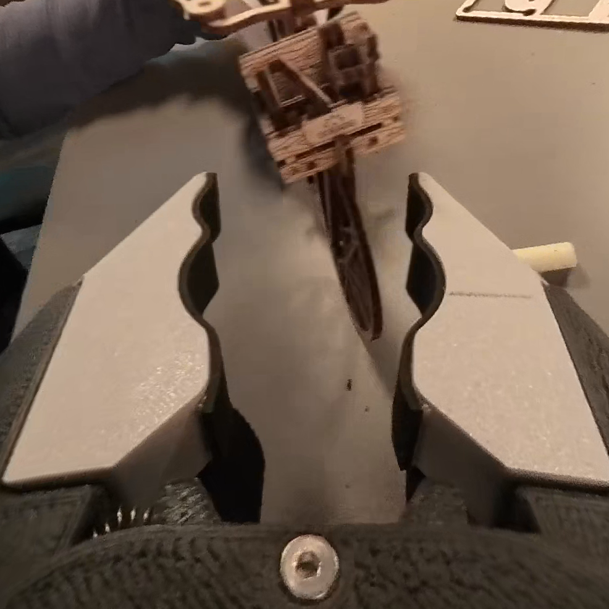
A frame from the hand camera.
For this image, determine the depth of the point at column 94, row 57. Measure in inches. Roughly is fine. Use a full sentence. The camera sees the point at column 94, row 57 at a depth of 14 inches.
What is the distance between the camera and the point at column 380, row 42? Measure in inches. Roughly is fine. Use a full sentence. The point at column 380, row 42 lies at roughly 11 inches from the camera.
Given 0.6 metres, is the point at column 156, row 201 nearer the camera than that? yep
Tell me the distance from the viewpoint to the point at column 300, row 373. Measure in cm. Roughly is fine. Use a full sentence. The range from the camera to the point at column 300, row 373 is 19 centimetres.
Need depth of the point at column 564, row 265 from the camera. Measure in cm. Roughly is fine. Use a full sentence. The point at column 564, row 265 is at a depth of 17 centimetres.
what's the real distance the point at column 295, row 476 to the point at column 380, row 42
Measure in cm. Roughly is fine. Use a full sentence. From the point at column 295, row 476 to the point at column 380, row 42 it is 26 centimetres.
